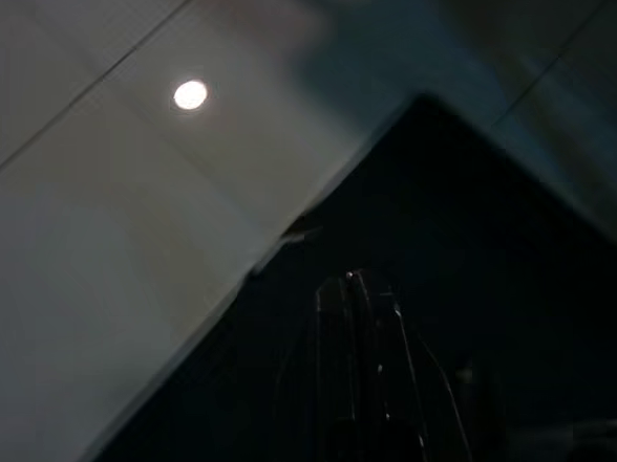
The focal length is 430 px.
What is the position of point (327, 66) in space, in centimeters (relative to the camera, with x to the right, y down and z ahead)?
(4.0, -31.1, 79.6)

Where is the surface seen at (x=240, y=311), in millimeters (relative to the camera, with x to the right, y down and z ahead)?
(-100, 122, 650)

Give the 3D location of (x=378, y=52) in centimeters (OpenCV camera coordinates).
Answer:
(13.6, -34.2, 80.8)

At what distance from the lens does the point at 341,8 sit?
2.707 ft

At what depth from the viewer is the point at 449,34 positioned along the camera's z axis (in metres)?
0.823

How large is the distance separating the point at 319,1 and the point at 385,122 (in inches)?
11.18

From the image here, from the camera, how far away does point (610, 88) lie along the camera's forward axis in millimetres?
823

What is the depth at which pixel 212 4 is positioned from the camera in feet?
2.613

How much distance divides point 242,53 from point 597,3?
728 millimetres

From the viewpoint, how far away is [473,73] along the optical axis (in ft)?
2.653

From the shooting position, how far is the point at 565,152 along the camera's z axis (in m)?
0.790

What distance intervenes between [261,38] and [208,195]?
329 mm

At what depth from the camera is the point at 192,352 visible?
630 mm

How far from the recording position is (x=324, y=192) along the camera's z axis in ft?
2.361

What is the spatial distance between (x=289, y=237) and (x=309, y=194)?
83 millimetres

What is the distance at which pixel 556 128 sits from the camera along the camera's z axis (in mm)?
799

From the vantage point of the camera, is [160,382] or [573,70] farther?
[573,70]

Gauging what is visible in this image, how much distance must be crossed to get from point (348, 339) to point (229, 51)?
0.796m

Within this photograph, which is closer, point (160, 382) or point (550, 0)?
point (160, 382)

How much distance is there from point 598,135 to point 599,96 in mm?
82
